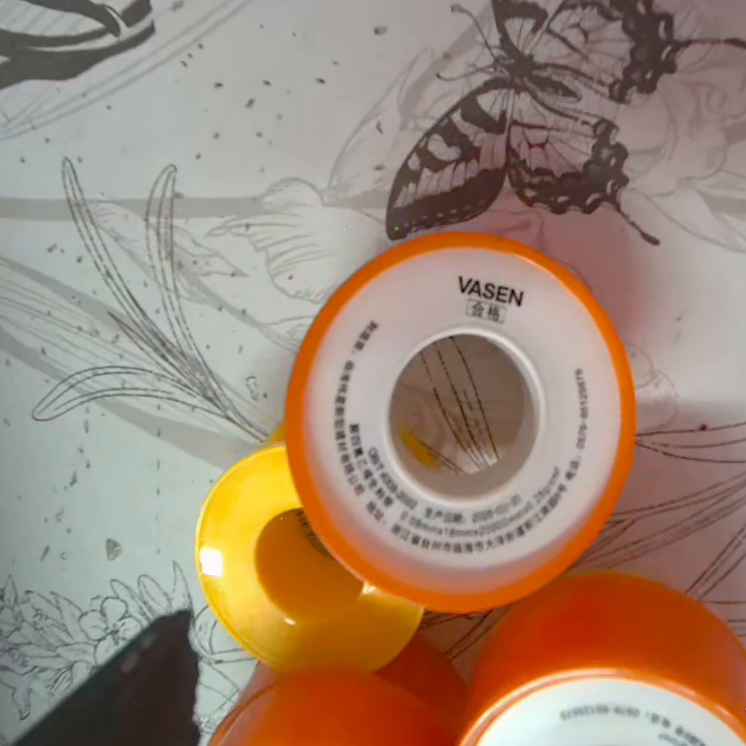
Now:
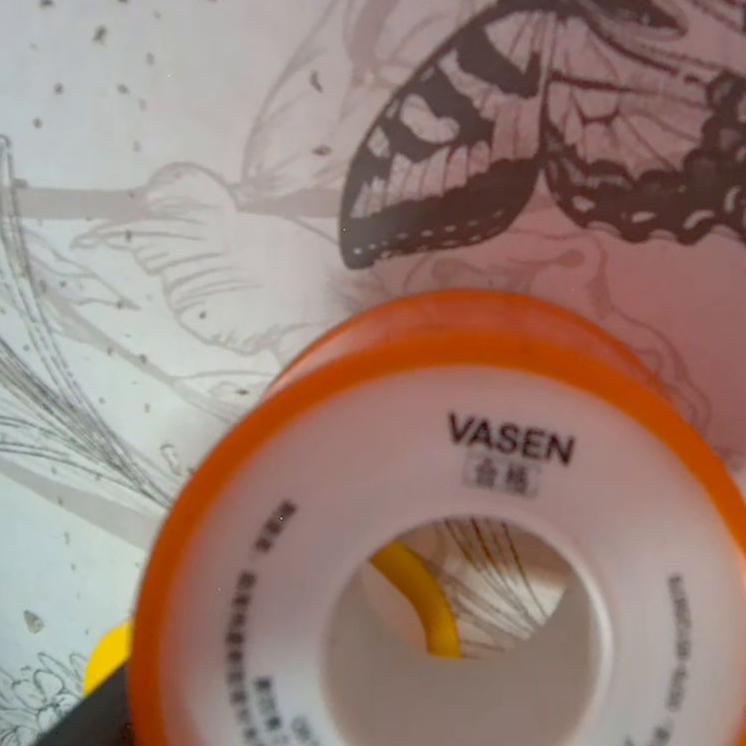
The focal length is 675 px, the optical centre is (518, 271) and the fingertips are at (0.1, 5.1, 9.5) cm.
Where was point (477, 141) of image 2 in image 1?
[471, 159]
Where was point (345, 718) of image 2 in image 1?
[398, 450]
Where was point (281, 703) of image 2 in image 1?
[363, 439]
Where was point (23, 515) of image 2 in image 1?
[125, 450]
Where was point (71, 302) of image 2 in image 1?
[198, 275]
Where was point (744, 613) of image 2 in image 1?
[617, 388]
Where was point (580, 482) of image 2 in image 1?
[527, 316]
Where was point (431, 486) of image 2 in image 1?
[448, 315]
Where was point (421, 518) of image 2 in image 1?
[442, 335]
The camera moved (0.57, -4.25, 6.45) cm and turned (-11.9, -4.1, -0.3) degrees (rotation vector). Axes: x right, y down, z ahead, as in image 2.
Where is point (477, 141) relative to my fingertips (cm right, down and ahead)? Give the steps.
Same point in image 1: (471, 159)
Lens distortion: small
Corrected for the turn = (471, 159) rotated by (11.9, 4.1, 0.3) degrees = (519, 8)
Parallax in y = 8 − 141 = -133 px
Pixels from centre = 8 − 271 = -263 px
Depth = (focal length × move down − pixels from centre × move ahead) ÷ parallax = (675 × (-4.25) − (-263) × 6.45) ÷ (-133) = (-2868.75 − (-1696.35)) ÷ (-133) = -1172.4 ÷ (-133) = 8.8 cm
Right of the camera = (x − centre x) × depth ÷ focal length = (477 − 518) × 8.8 ÷ 675 = -0.5 cm
Down from the camera = (y − centre y) × depth ÷ focal length = (141 − 271) × 8.8 ÷ 675 = -1.7 cm
Offset = (right, down, depth) − fingertips = (-0.5, -1.7, 8.8) − (0.1, 5.1, 9.5) = (-0.6, -6.8, -0.7) cm
Would closing now pinch that exact spot? no
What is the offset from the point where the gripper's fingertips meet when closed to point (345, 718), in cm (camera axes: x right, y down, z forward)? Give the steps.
Same point in image 1: (398, 450)
Lens distortion: small
Corrected for the turn = (398, 450) rotated by (11.9, 4.1, 0.3) degrees = (450, 304)
Parallax in y = 304 − 718 = -414 px
Pixels from centre = 304 − 271 = 33 px
Depth = (focal length × move down − pixels from centre × move ahead) ÷ parallax = (675 × (-4.25) − 33 × 6.45) ÷ (-414) = (-2868.75 − 212.85) ÷ (-414) = -3081.6 ÷ (-414) = 7.4 cm
Right of the camera ≈ -1.9 cm
Down from the camera ≈ 4.6 cm
Offset = (right, down, depth) − fingertips = (-1.9, 4.6, 7.4) − (0.1, 5.1, 9.5) = (-2.0, -0.5, -2.1) cm
Would closing now pinch that exact spot? maybe
